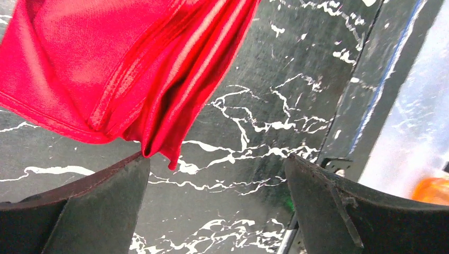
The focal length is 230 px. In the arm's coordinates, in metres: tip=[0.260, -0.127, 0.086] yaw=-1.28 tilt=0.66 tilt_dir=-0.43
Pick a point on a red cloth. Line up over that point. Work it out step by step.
Red cloth: pixel (114, 64)
Spot straight below the gripper: (181, 121)
Gap right in the picture ≈ -0.049 m
Gap up in the picture ≈ 0.054 m
Picture right, in the arm's axes = (cos(yaw), sin(yaw)) = (cos(-1.28), sin(-1.28)) = (0.287, -0.958)
Picture up, in the arm's axes = (-sin(yaw), cos(yaw)) = (0.958, 0.287)
Move = gap right · picture right + gap up · picture up = -0.049 · (0.287, -0.958) + 0.054 · (0.958, 0.287) = (0.038, 0.062) m
Target = tip + move = (0.260, -0.127) + (0.038, 0.062) = (0.298, -0.065) m
Distance to move = √(0.038² + 0.062²) = 0.073 m
Lined up already (within 0.02 m)? 0.073 ≥ 0.02, so no
